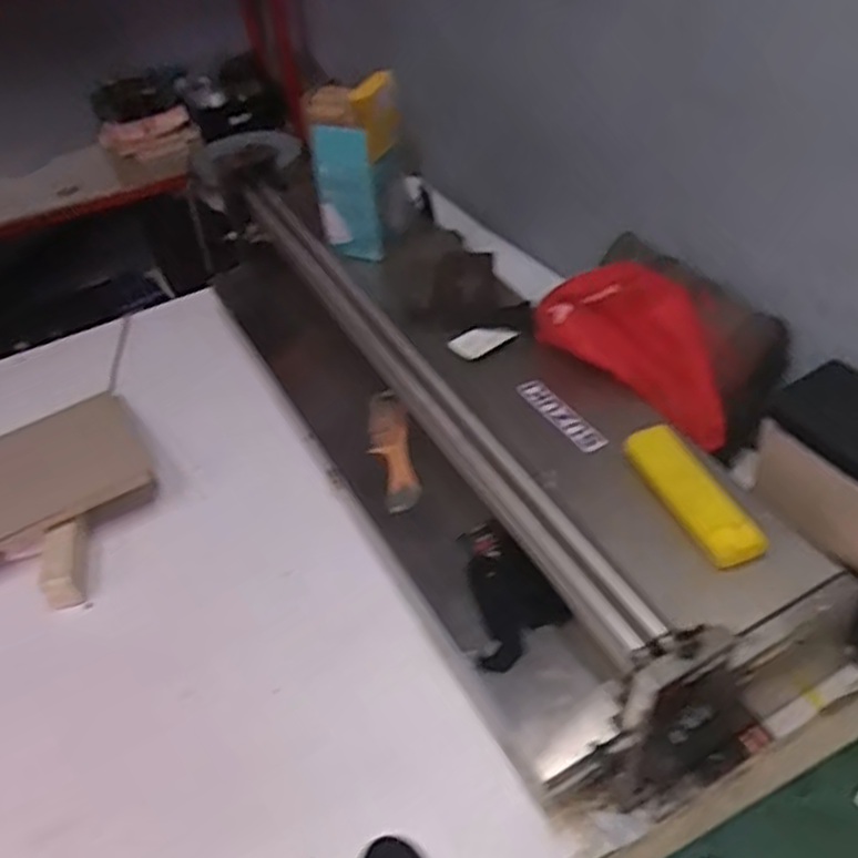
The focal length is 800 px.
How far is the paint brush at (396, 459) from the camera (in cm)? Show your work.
Edges: (380, 392), (403, 512)
Physical size parallel to the image plane ≈ 16.6 cm
Size in pixels = √((403 - 380)² + (512 - 392)²) = 122 px
Distance = focal length × physical size / size in pixels = 800 × 16.6 / 122 = 108.9 cm
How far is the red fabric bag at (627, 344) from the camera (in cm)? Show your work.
Edges: (536, 304), (726, 431)
Physical size parallel to the image plane ≈ 28.0 cm
Size in pixels = √((726 - 536)² + (431 - 304)²) = 229 px
Distance = focal length × physical size / size in pixels = 800 × 28.0 / 229 = 97.8 cm
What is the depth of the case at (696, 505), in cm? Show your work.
Edges: (638, 429), (751, 561)
Physical size parallel to the image plane ≈ 18.1 cm
Size in pixels = √((751 - 638)² + (561 - 429)²) = 174 px
Distance = focal length × physical size / size in pixels = 800 × 18.1 / 174 = 83.2 cm
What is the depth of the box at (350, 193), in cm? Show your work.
Edges: (340, 126), (357, 258)
Physical size parallel to the image plane ≈ 19.8 cm
Size in pixels = √((357 - 340)² + (258 - 126)²) = 133 px
Distance = focal length × physical size / size in pixels = 800 × 19.8 / 133 = 119.1 cm
